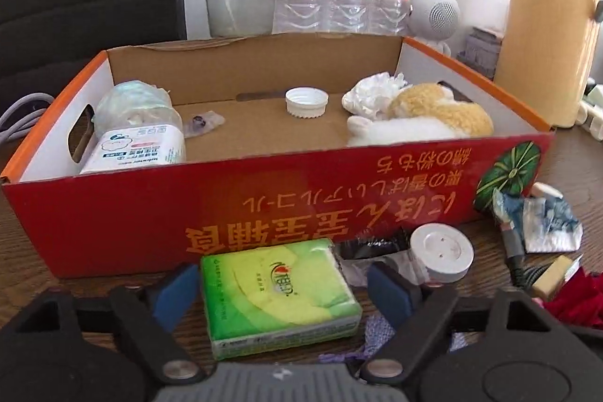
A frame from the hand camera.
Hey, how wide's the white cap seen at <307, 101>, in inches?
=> 1.5
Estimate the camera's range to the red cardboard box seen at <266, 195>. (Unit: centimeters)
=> 15.8
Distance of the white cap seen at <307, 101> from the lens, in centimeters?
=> 32.1
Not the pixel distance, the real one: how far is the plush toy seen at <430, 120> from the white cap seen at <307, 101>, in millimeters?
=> 133
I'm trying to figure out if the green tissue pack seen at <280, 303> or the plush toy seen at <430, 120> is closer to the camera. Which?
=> green tissue pack
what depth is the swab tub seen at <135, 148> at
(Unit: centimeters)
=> 19.7
